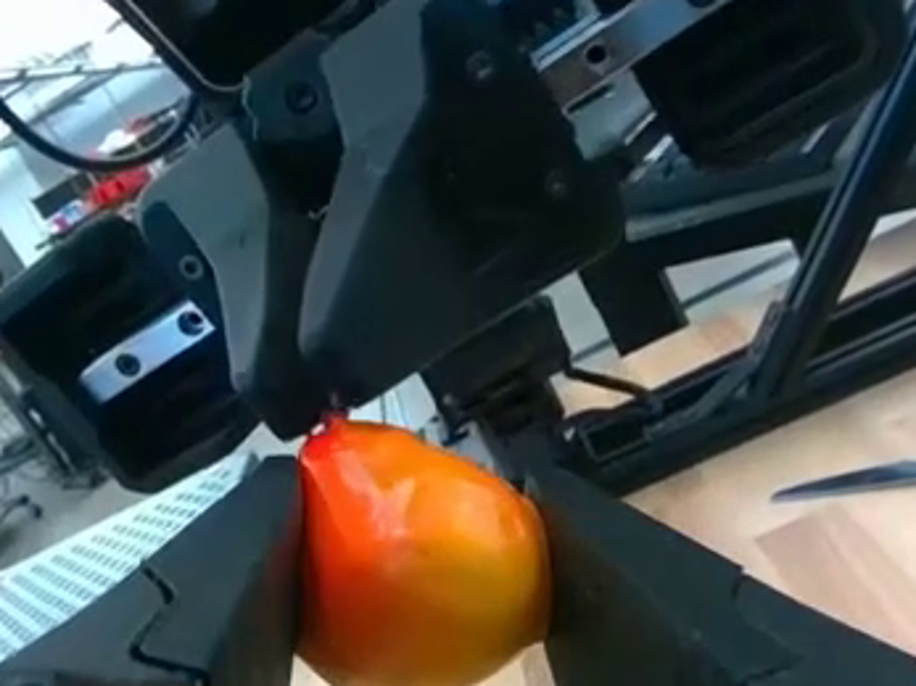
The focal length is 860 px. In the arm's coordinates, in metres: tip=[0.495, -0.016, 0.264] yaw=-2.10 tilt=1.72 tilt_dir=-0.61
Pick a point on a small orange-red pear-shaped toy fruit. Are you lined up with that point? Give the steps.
Small orange-red pear-shaped toy fruit: at (426, 587)
Spot straight below the gripper: (416, 497)
Offset right in the picture ≈ -0.001 m
Offset up in the picture ≈ -0.022 m
Picture right, in the arm's axes = (cos(yaw), sin(yaw)) = (cos(-2.10), sin(-2.10)) = (-0.505, -0.863)
Picture up, in the arm's axes = (-sin(yaw), cos(yaw)) = (0.863, -0.505)
Move = offset right × picture right + offset up × picture up = -0.001 × (-0.505, -0.863) + (-0.022) × (0.863, -0.505) = (-0.018, 0.012) m
Goal = tip + move = (0.495, -0.016) + (-0.018, 0.012) = (0.477, -0.004) m
Length of the move = √((-0.018)² + 0.012²) = 0.022 m
Lined up (within 0.02 m)? 0.022 ≥ 0.02, so no
